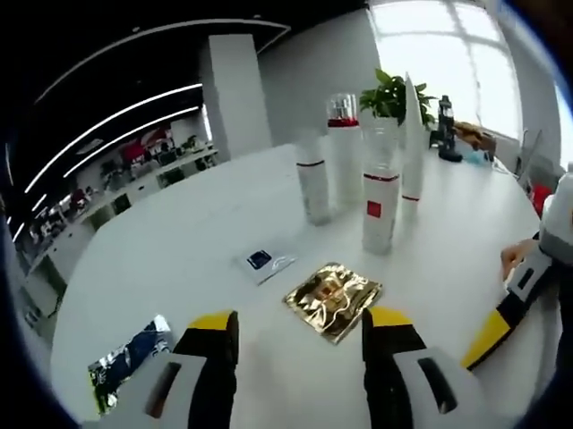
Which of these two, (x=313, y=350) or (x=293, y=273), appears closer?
(x=313, y=350)

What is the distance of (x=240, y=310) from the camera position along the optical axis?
0.508ft

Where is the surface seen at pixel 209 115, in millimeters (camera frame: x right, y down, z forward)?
(-1275, -1637, 2279)

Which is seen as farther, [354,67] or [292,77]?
[292,77]

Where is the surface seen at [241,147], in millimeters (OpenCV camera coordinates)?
(-749, -1084, 2395)

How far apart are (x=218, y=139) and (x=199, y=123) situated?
7.444 ft

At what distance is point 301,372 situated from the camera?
0.335 ft

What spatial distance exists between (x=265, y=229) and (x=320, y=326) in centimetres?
16.7

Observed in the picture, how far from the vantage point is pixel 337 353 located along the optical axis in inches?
4.35

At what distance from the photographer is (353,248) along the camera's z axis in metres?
0.204

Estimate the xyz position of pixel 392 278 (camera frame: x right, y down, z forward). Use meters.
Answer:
(0.092, 0.050, 0.159)

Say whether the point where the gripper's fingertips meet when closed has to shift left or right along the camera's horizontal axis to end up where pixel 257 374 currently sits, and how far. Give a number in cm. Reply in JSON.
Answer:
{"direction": "left", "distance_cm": 2.5}

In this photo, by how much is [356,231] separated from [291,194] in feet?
0.553

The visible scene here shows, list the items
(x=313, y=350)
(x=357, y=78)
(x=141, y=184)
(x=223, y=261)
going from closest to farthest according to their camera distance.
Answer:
(x=313, y=350)
(x=223, y=261)
(x=141, y=184)
(x=357, y=78)

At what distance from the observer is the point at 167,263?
227 mm

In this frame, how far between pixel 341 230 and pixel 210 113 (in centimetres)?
288.8

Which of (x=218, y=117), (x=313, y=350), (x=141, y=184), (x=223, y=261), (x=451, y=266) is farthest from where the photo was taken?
(x=218, y=117)

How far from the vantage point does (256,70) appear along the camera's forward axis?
2013mm

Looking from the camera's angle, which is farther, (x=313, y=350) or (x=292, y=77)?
(x=292, y=77)

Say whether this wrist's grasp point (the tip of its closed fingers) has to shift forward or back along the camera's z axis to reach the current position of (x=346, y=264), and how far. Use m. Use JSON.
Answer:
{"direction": "forward", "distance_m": 0.063}

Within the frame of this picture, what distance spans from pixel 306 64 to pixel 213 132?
1764mm

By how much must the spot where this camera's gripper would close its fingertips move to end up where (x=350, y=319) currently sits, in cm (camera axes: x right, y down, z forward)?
(4.6, 2.4, 0.8)

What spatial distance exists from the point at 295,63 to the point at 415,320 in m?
3.373

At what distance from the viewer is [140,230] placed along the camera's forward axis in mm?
356

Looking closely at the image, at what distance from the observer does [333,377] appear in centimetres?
9.5

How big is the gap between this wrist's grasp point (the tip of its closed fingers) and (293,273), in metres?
0.064

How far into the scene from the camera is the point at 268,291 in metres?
0.171
